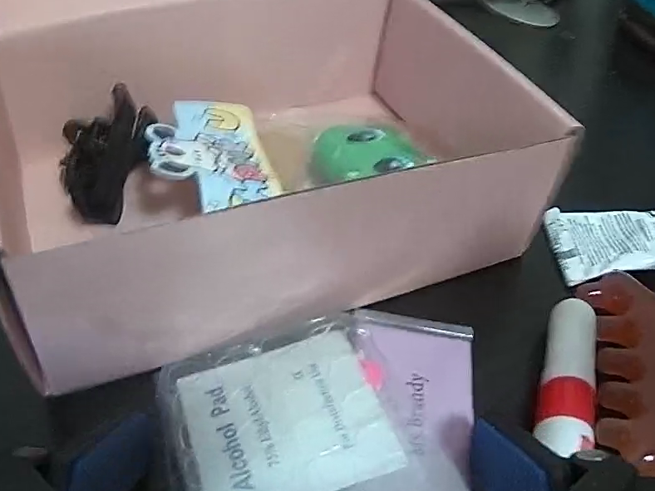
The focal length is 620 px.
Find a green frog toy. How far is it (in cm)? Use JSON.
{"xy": [366, 155], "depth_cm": 21.7}
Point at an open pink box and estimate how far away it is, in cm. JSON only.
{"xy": [292, 263], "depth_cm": 16.7}
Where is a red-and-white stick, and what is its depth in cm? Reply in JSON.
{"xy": [562, 388], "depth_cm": 16.7}
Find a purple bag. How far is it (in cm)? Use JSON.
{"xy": [433, 388], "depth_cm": 17.6}
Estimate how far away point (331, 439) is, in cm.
13.7
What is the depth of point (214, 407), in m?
0.146
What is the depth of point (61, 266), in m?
0.131
